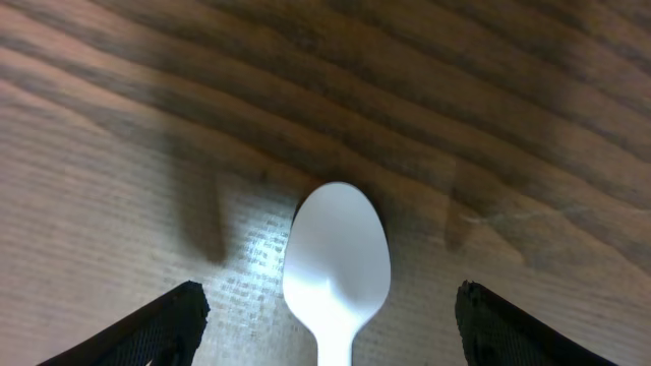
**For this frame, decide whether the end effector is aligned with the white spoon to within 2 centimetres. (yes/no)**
yes

